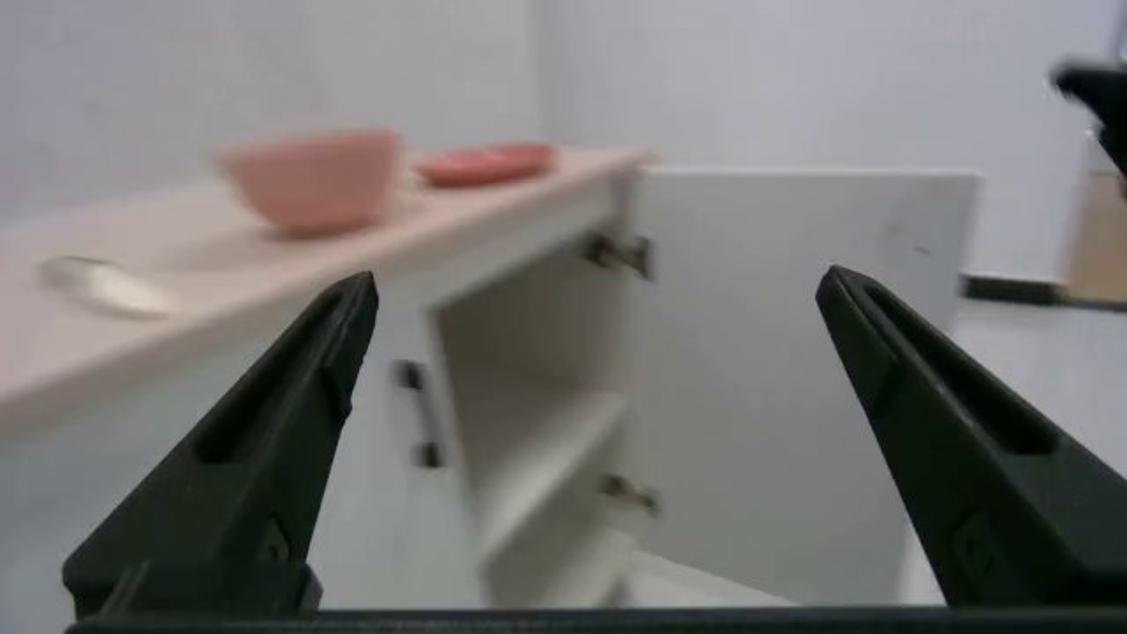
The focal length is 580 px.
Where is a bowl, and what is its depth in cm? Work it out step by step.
Position in the image: (314, 182)
Edge pixels: (241, 195), (395, 175)
Size in the image = √((395 − 241)² + (195 − 175)²) = 155 px
Physical size ≈ 12.3 cm
Depth = focal length × physical size / size in the image = 580 × 12.3 / 155 = 46.0 cm
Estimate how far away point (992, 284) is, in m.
1.82
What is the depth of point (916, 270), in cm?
66.4
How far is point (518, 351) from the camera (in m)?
0.94
